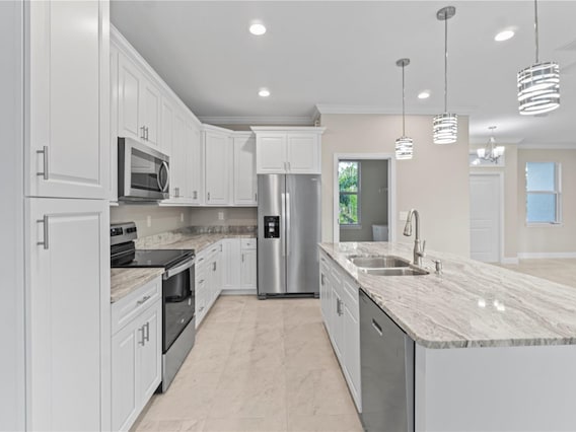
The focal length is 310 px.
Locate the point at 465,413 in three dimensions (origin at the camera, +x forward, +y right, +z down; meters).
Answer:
(1.04, 0.60, 0.66)

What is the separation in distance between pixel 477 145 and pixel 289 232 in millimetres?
5433

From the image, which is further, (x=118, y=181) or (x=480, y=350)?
(x=118, y=181)

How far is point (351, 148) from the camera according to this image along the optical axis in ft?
15.3

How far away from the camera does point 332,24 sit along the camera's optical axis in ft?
8.42

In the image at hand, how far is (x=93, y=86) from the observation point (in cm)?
134

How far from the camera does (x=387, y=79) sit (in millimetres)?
3652

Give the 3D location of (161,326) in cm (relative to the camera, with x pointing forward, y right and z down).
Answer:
(211, -86, 75)

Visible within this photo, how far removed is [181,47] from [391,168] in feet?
10.8

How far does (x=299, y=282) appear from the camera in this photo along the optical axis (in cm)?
445

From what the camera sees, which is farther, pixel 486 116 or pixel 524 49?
pixel 486 116

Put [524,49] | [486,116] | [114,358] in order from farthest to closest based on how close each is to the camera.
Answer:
[486,116], [524,49], [114,358]

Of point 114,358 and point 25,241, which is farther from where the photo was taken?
point 114,358

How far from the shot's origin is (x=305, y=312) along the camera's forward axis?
12.6ft

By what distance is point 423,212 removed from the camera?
4786 millimetres

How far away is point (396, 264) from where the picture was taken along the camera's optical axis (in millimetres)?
2571

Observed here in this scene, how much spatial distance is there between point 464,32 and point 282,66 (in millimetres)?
1719

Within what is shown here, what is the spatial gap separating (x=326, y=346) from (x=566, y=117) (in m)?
5.90

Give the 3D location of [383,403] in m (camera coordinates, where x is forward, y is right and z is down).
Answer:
(1.37, 0.42, 0.83)

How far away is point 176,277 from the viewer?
94.3 inches

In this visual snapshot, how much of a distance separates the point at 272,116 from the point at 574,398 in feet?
15.6

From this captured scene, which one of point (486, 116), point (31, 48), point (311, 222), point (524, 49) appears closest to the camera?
point (31, 48)

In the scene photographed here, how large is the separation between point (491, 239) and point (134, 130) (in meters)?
7.69
